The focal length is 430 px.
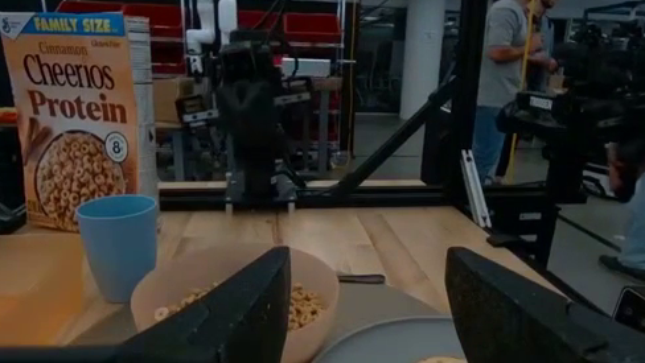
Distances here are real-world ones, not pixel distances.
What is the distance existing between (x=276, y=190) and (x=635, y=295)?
546 millimetres

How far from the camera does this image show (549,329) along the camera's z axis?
6.4 centimetres

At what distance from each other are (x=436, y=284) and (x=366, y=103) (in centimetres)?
512.1

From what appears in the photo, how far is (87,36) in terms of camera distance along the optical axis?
57.0 centimetres

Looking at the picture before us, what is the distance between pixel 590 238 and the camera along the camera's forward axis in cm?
275.2

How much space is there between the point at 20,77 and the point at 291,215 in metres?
0.447

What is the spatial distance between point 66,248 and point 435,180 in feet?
2.174

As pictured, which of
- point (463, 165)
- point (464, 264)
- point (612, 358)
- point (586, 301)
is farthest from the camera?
point (463, 165)

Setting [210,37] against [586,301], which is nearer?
[586,301]

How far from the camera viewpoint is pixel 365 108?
18.074 feet

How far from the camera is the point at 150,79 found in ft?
1.957

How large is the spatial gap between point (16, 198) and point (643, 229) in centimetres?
358.6

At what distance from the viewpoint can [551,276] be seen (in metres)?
0.537

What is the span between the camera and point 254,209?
76.6 cm

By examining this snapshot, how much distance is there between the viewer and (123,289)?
46.0cm

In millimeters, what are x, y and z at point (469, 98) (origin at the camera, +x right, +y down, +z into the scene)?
(262, -148, 755)

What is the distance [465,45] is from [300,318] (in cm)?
57.4

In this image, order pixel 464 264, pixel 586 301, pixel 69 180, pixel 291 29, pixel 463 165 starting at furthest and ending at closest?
pixel 291 29 > pixel 463 165 > pixel 69 180 > pixel 586 301 > pixel 464 264

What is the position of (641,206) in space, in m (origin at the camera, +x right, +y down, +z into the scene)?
(1.655, 0.129, 2.138)

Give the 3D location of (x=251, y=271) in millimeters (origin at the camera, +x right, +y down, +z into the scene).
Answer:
(-15, 19, 89)

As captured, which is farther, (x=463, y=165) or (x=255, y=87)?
(x=463, y=165)

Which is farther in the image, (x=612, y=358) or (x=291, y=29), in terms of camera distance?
(x=291, y=29)

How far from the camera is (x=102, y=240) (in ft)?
1.424
